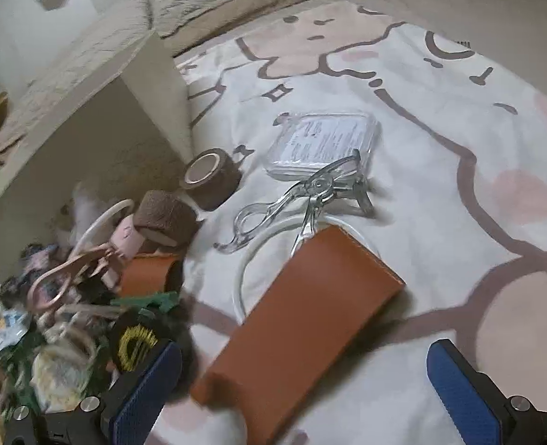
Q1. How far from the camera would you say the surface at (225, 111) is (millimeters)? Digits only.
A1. 293

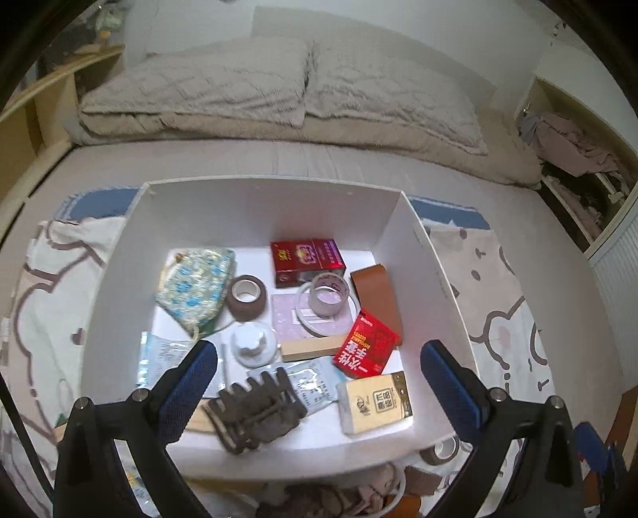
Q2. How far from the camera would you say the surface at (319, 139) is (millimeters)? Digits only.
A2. 575

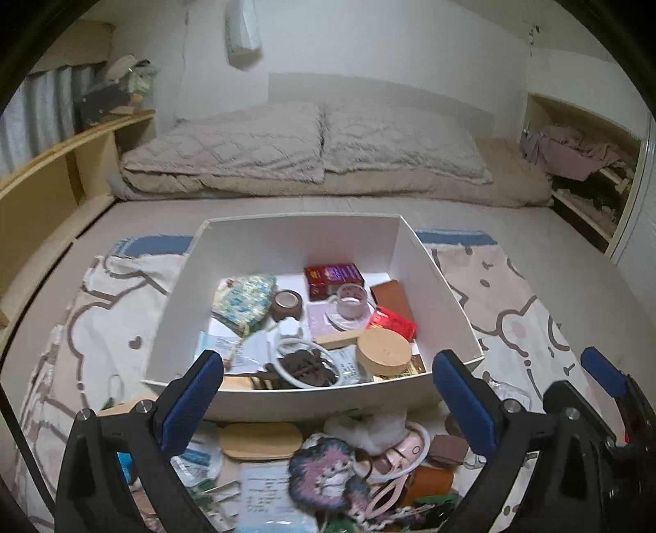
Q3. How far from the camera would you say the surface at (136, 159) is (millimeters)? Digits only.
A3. 597

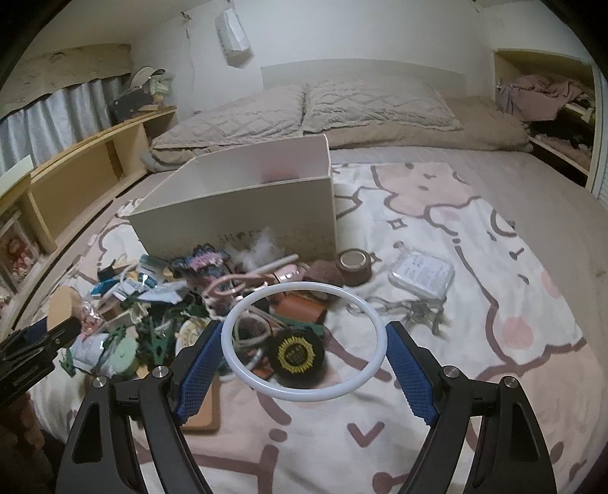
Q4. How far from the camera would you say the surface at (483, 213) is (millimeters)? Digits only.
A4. 329

